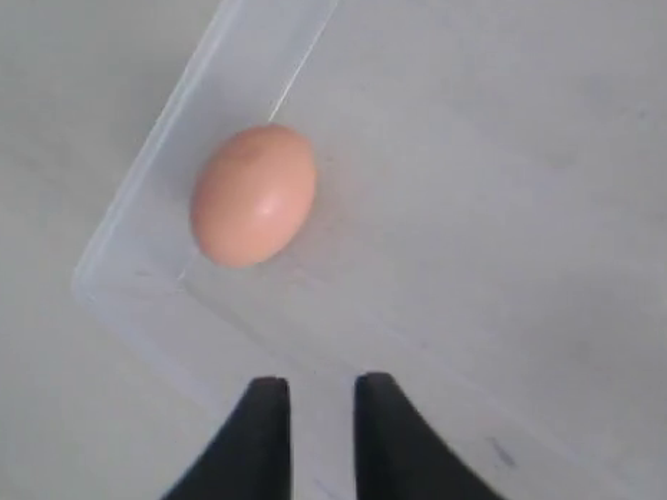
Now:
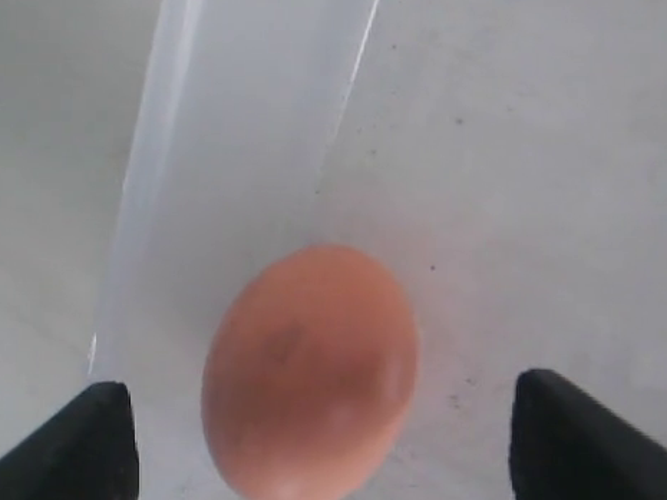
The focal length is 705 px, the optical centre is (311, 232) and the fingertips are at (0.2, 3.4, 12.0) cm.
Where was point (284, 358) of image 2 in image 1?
[249, 163]
